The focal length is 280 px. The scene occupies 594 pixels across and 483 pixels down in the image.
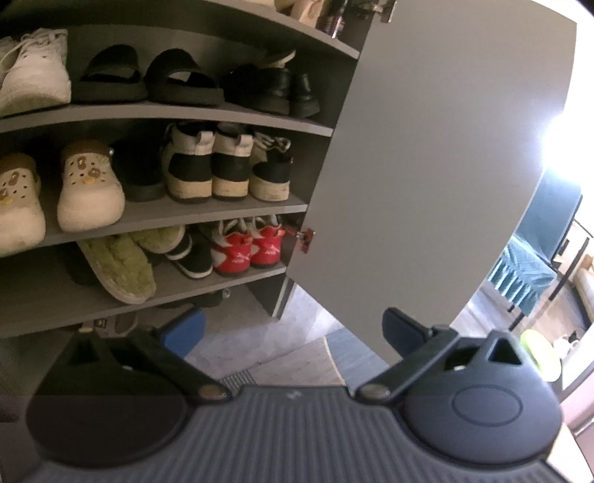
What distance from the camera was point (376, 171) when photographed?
0.48 meters

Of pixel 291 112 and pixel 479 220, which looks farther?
pixel 291 112

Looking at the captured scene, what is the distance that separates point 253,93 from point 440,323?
0.54m

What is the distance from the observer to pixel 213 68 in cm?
57.0

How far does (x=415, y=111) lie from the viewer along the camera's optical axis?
15.61 inches

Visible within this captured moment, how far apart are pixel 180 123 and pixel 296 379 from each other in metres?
0.60

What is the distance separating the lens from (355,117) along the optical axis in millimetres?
477

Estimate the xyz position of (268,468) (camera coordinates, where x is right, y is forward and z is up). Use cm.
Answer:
(-0.5, 3.7, -3.9)

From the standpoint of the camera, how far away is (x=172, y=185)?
1.462ft

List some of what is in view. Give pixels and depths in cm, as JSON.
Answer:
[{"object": "shoe cabinet", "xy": [222, 208], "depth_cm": 48.5}, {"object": "open cabinet door", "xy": [445, 167], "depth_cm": 38.7}]

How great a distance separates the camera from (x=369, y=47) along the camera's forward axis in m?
0.41

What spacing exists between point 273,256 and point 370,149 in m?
0.33

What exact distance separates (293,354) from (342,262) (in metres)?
0.28

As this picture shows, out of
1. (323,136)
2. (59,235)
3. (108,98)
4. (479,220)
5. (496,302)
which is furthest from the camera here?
(496,302)

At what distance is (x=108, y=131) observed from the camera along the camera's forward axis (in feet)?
1.60

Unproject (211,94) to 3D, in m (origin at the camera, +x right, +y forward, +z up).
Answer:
(-0.120, 0.336, 0.218)

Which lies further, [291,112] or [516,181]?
[291,112]

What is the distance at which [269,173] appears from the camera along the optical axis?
526 mm
